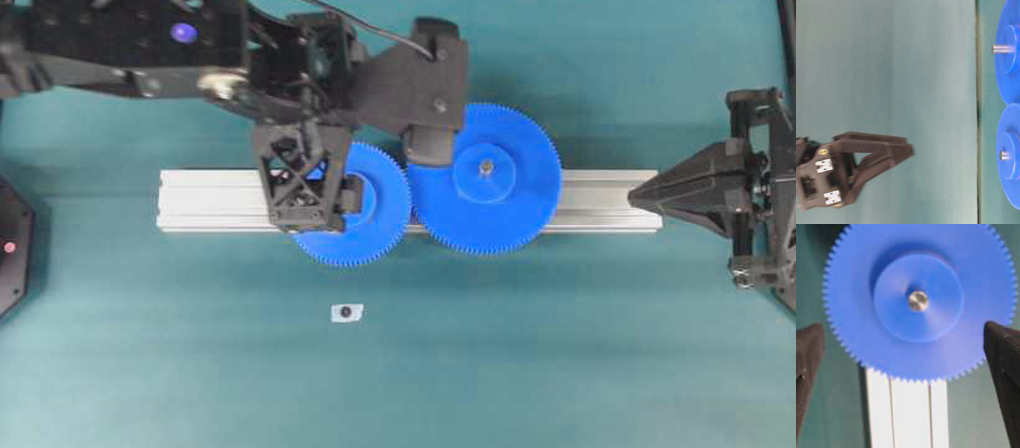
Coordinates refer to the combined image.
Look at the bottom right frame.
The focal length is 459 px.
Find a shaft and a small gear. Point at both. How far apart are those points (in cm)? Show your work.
Shaft: at (918, 300), depth ≈ 28.1 cm
Small gear: at (919, 257), depth ≈ 27.9 cm
Gap in the image plane ≈ 2.6 cm
Depth gap = 28.1 - 27.9 = 0.2 cm
Straight-line distance = √(gap in the image plane² + depth gap²) = √(2.6² + 0.2²) = 2.6 cm
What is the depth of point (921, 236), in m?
0.28
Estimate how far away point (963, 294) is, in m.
0.29
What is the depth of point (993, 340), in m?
0.15
